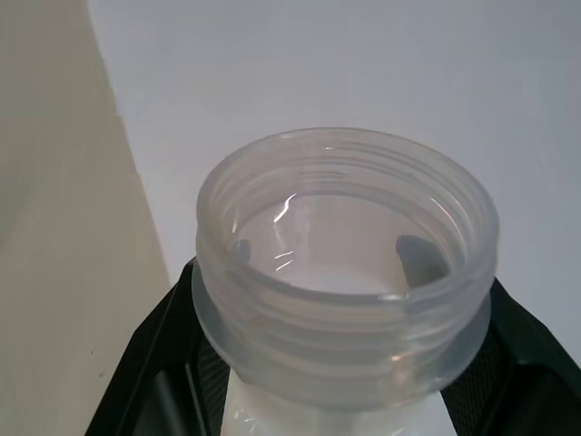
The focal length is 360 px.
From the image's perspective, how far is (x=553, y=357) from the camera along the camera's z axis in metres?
0.063

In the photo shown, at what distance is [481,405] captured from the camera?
0.218 feet

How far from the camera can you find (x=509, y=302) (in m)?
0.071

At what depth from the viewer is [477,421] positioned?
6.8 cm

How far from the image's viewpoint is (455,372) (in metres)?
0.069

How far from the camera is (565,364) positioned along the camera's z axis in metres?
0.063
